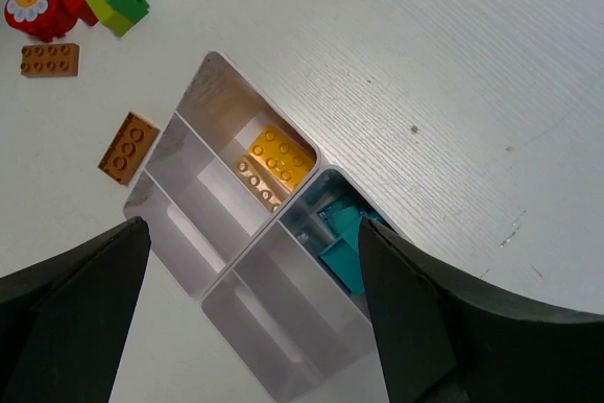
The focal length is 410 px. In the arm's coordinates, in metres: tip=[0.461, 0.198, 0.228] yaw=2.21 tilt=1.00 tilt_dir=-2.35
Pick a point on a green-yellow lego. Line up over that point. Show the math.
Green-yellow lego: at (109, 17)
Going straight down, the gripper lands at: (315, 225)
Gap right in the picture ≈ -0.192 m
Gap up in the picture ≈ 0.191 m
Picture right, in the arm's axes = (cos(yaw), sin(yaw)) = (cos(2.21), sin(2.21)) = (-0.597, 0.803)
Picture up, in the arm's axes = (-sin(yaw), cos(yaw)) = (-0.803, -0.597)
Move = gap right · picture right + gap up · picture up = -0.192 · (-0.597, 0.803) + 0.191 · (-0.803, -0.597) = (-0.039, -0.268) m
Target = tip + move = (0.461, 0.198) + (-0.039, -0.268) = (0.422, -0.070) m
Length of the move = √((-0.039)² + (-0.268)²) = 0.271 m
Lined up to begin with (within 0.02 m)? 0.271 ≥ 0.02, so no
